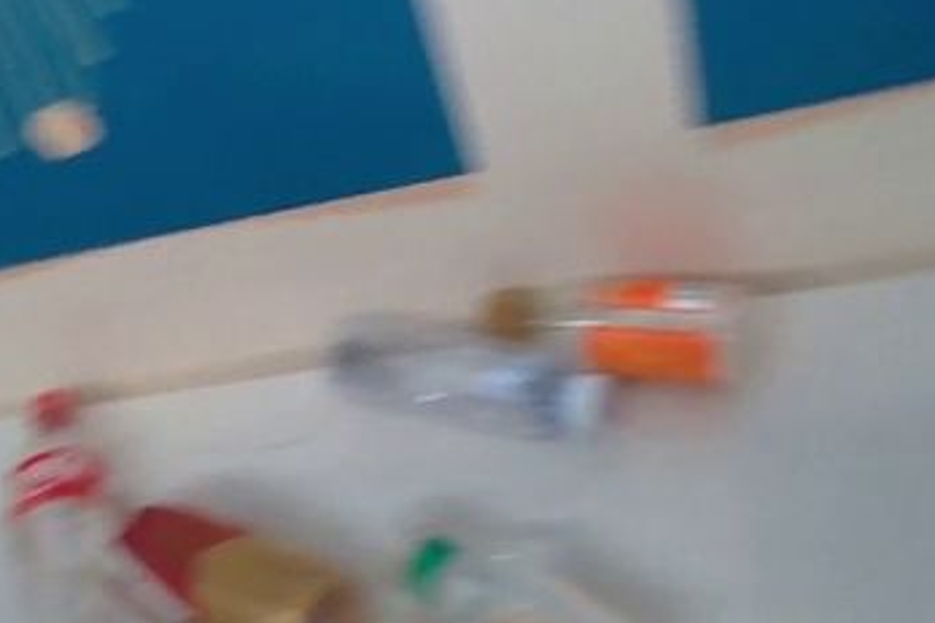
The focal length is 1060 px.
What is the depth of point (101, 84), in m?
0.593
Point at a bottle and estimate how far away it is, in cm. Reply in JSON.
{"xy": [432, 368], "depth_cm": 64.5}
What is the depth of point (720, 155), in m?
0.594
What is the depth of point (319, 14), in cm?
55.2
